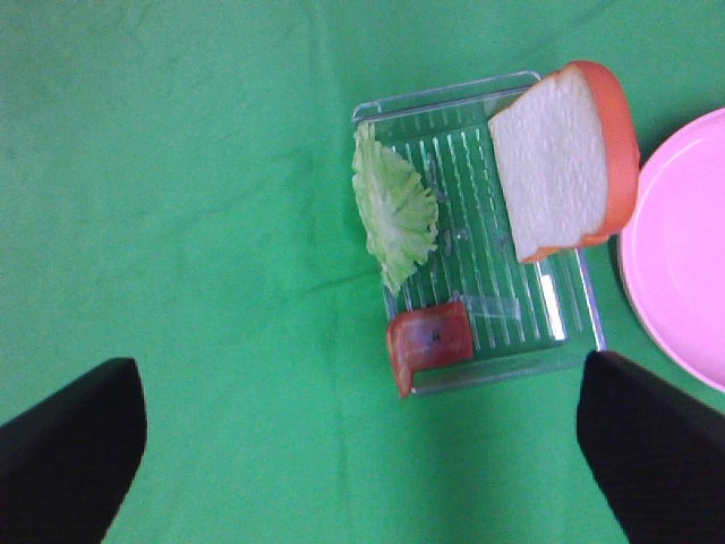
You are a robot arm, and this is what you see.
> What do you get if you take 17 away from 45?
Taking 17 away from 45 leaves 28.
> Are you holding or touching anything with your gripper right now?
No, the dark fingers at the bottom corners are apart with nothing between them.
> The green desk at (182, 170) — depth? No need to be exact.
43 centimeters
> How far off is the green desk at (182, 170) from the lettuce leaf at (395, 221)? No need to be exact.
17 centimeters
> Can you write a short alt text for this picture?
Top-down view of a clear ridged tray holding bread, a lettuce leaf and a small red item, beside a pink dish on a green surface.
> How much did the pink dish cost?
Can't tell from a photo.
